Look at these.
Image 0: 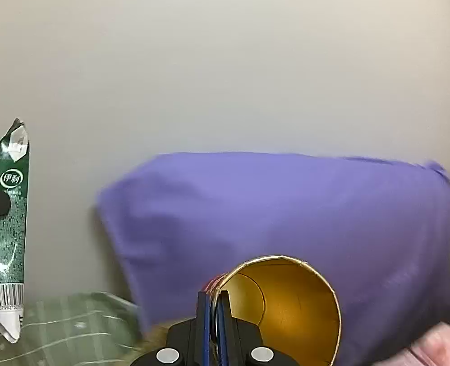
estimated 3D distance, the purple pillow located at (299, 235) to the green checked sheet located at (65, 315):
16.2 inches
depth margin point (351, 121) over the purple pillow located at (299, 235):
7.5 inches
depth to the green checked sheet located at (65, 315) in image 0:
14.6 inches
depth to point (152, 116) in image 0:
16.3 inches
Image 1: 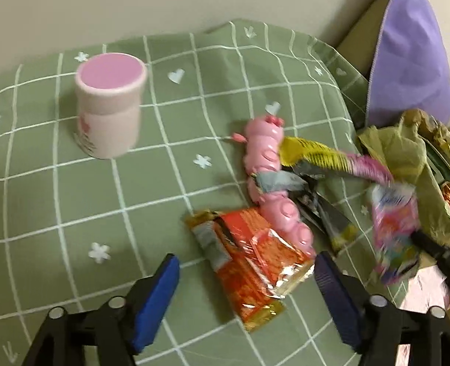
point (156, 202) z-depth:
6.1 inches
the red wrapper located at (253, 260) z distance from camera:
5.3 inches
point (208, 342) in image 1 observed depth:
4.6 inches
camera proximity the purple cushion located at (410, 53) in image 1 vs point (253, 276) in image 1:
point (253, 276) in image 1
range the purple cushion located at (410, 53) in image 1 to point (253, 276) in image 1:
16.0 inches
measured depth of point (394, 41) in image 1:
8.8 inches
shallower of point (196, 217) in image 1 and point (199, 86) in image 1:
point (196, 217) in image 1
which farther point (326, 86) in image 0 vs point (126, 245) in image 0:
point (326, 86) in image 0
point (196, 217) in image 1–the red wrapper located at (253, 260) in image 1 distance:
2.0 inches
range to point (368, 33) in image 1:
9.6 inches
